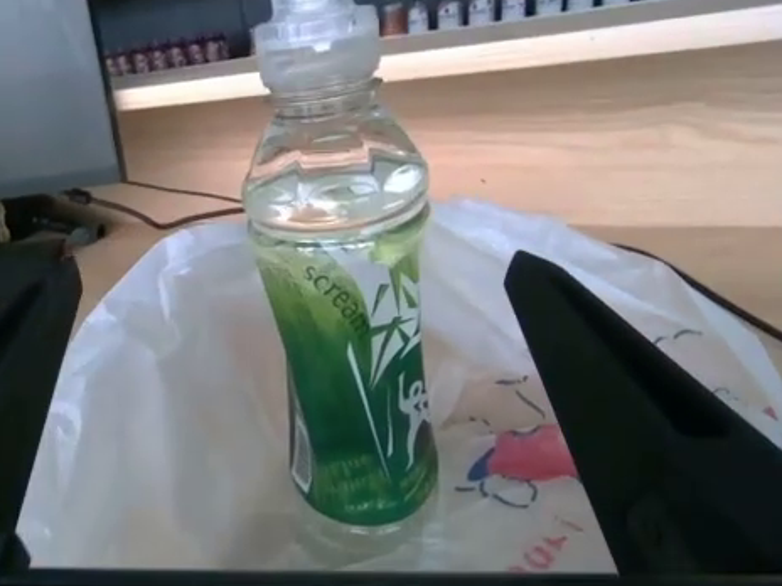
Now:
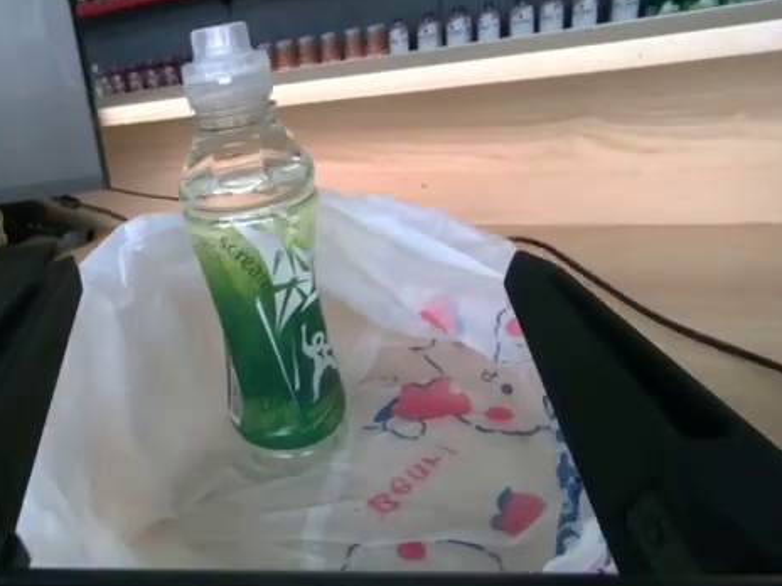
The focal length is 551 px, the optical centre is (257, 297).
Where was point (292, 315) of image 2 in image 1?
[389, 364]
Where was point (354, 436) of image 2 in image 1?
[446, 502]
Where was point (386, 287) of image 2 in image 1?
[486, 315]
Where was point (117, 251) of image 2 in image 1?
[156, 276]
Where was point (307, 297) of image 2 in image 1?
[409, 339]
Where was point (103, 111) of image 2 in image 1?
[119, 94]
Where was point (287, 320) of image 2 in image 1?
[383, 370]
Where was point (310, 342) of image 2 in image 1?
[407, 395]
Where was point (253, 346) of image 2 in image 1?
[334, 397]
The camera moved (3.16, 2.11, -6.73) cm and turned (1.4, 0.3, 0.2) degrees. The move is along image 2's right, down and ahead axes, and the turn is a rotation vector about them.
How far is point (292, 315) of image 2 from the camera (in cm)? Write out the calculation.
Same point in image 1: (389, 364)
Lens distortion: small
Without the rotation = (389, 364) rotated by (-1.4, -0.3, -0.2) degrees = (387, 377)
Disparity in x = 387 - 292 = 95 px
Pixels from centre = 387 - 257 = 130 px
Depth = (focal length × move right - pixels from centre × move ahead) / disparity = (551 × 3.16 - 130 × (-6.73)) / 95 = (1741.16 - (-874.9)) / 95 = 2616.06 / 95 = 27.5 cm
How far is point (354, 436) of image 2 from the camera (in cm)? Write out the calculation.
Same point in image 1: (446, 502)
Lens distortion: small
Without the rotation = (446, 502) rotated by (-1.4, -0.3, -0.2) degrees = (445, 516)
Disparity in x = 445 - 354 = 91 px
Pixels from centre = 445 - 257 = 188 px
Depth = (focal length × move right - pixels from centre × move ahead) / disparity = (551 × 3.16 - 188 × (-6.73)) / 91 = (1741.16 - (-1265.24)) / 91 = 3006.4 / 91 = 33.0 cm
